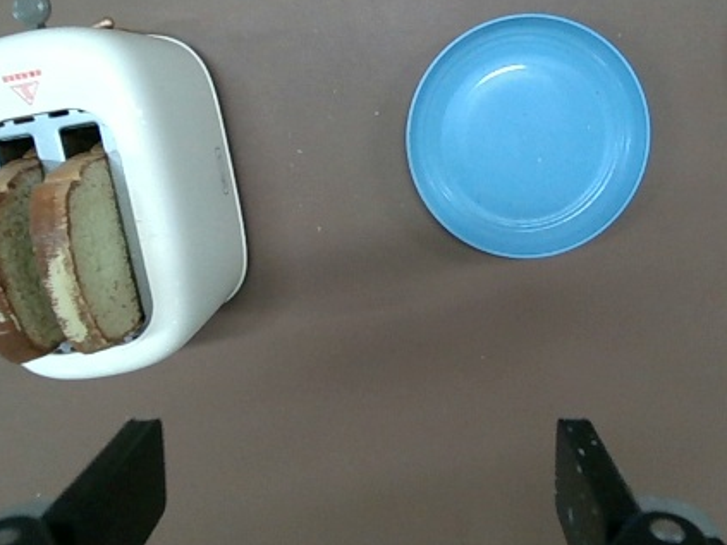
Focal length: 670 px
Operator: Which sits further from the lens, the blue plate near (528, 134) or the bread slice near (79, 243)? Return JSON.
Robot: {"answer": "blue plate"}
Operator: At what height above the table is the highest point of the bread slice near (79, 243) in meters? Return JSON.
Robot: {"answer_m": 0.235}
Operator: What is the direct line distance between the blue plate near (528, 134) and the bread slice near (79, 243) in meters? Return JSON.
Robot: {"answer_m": 0.353}
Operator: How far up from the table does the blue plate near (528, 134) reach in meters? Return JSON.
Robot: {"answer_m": 0.019}
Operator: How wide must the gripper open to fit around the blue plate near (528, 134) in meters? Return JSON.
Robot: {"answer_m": 0.197}
